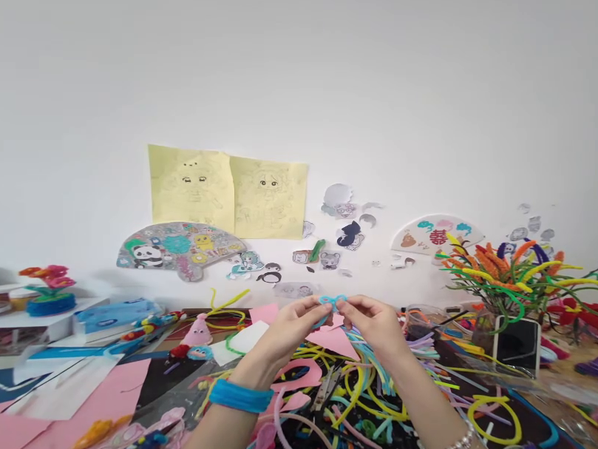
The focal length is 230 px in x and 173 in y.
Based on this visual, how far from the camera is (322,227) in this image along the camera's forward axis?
705 millimetres

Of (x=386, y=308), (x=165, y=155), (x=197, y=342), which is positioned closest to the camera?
(x=386, y=308)

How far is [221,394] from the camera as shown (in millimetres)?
242

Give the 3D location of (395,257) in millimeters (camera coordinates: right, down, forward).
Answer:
(318, 145, 727)

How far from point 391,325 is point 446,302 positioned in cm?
67.0

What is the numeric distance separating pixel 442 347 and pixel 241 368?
0.481 m

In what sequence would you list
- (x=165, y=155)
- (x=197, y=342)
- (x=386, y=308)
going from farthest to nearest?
(x=165, y=155), (x=197, y=342), (x=386, y=308)

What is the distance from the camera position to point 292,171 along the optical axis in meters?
0.687

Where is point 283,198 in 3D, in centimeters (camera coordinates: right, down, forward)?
(-4.1, -10.0, 69.7)

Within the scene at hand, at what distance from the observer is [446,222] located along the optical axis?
0.714 metres

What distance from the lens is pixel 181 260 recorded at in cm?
71.5

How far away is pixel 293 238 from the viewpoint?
71.2 centimetres

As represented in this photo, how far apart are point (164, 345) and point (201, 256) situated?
11.46 inches

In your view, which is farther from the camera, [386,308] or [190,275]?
[190,275]

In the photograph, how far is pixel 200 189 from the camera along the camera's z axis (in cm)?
69.2

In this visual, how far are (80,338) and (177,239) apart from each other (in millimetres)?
348

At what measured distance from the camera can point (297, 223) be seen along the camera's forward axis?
707 mm

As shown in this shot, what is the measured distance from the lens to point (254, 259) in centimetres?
72.4

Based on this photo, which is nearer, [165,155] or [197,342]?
[197,342]

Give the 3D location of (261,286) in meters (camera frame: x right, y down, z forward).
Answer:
(-0.111, 0.257, 0.729)

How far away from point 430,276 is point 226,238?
0.680m

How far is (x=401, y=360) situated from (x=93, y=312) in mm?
716
